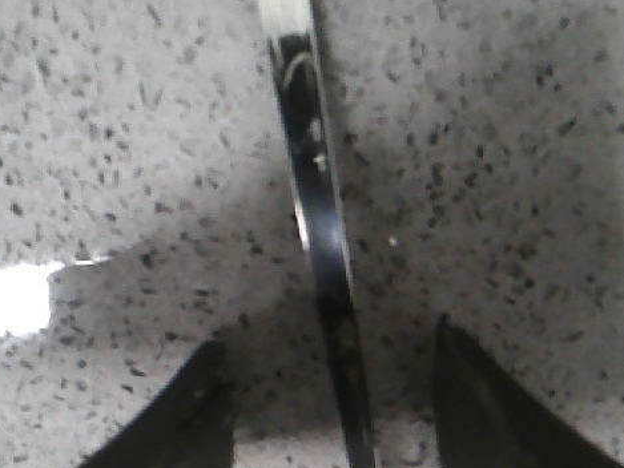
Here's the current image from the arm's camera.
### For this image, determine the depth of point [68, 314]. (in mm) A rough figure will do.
roughly 121 millimetres

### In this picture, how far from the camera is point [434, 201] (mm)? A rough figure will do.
roughly 118 millimetres

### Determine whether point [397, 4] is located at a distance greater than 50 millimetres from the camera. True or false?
true

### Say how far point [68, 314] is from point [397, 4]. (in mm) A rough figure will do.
roughly 80 millimetres

